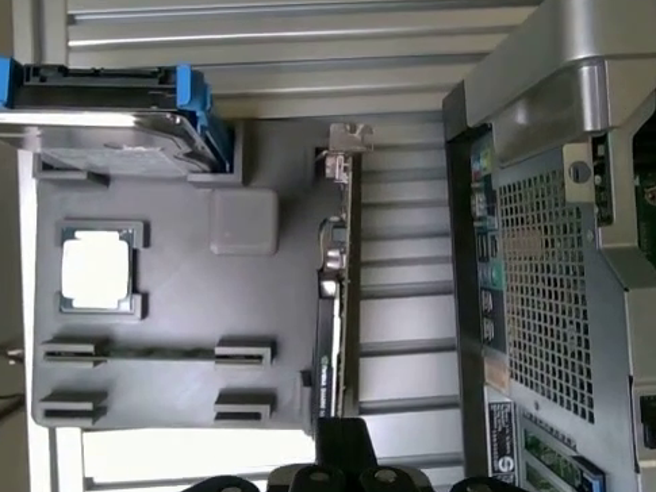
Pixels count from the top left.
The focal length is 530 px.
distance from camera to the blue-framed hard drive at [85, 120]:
20.8 cm
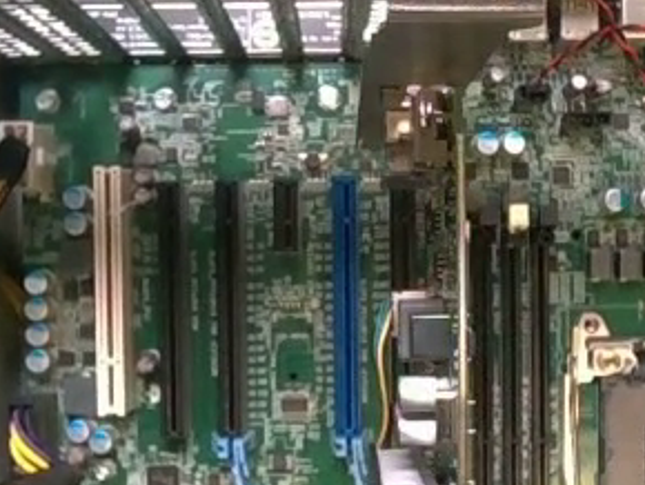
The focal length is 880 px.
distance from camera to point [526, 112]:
31.3 cm
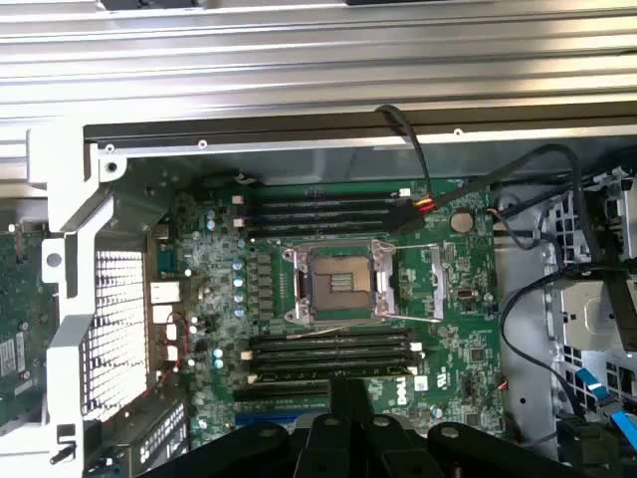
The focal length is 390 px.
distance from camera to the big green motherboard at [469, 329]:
35.4 cm
